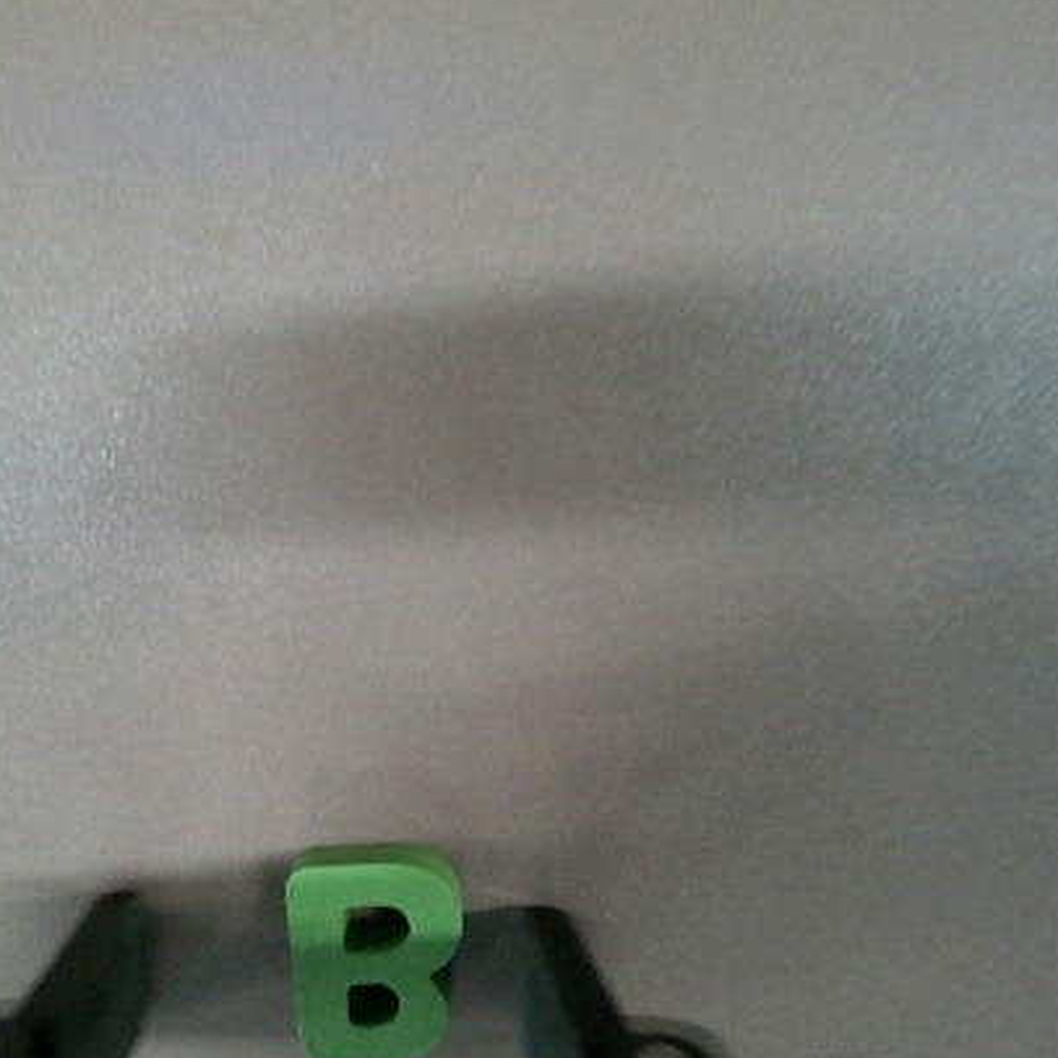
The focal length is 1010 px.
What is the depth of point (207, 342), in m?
0.138
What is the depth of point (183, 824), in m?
0.150
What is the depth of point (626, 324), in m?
0.136
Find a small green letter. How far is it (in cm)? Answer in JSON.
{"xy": [373, 910], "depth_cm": 14.9}
